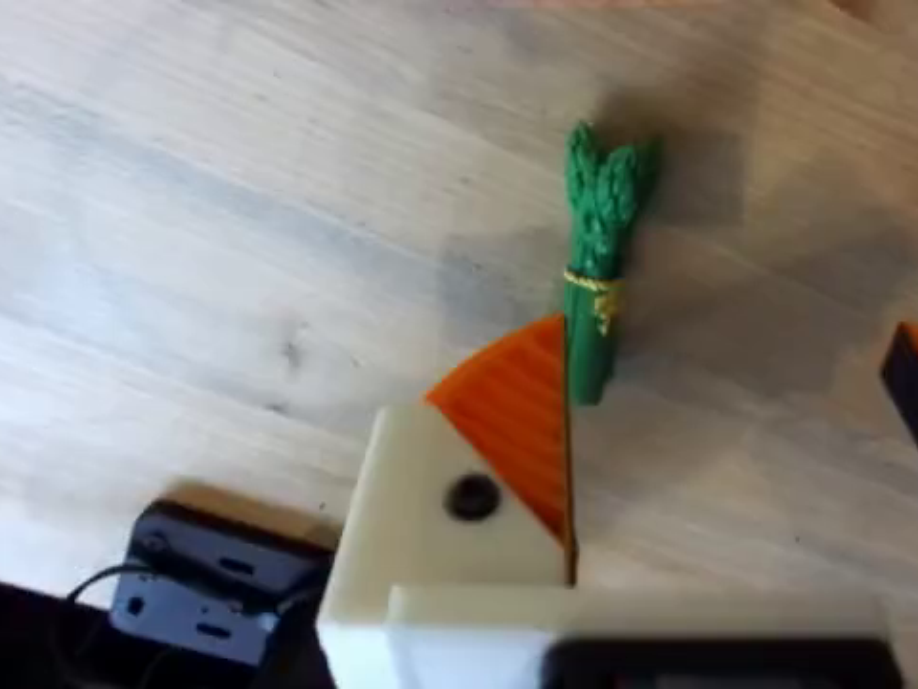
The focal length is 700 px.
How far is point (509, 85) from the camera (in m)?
0.254
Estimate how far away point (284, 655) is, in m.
0.307
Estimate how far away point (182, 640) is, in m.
0.313
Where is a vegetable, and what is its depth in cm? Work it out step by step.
Pixel: (601, 251)
Endpoints: (581, 405), (613, 147)
Size in pixels = sqrt((613 - 581)^2 + (405 - 147)^2) = 260 px
Real size ≈ 9.9 cm
Depth = focal length * real size / size in pixels = 700 * 9.9 / 260 = 26.7 cm
